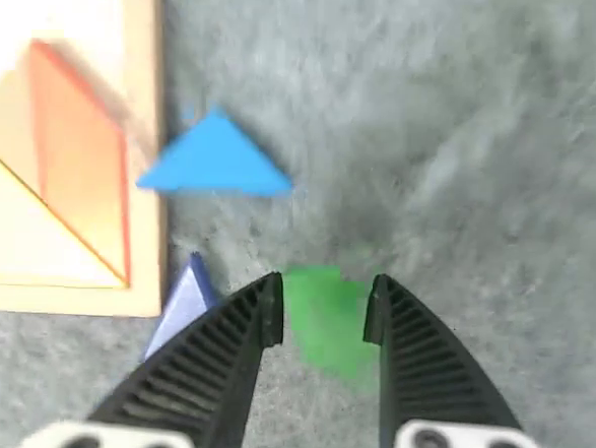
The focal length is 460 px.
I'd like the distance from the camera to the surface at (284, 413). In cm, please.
17.1 cm
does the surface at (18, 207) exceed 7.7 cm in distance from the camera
Yes
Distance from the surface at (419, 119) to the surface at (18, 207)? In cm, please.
13.2 cm
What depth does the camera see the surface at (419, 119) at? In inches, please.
5.8 in
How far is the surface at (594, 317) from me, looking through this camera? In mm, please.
160 mm
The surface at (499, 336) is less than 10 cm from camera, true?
No
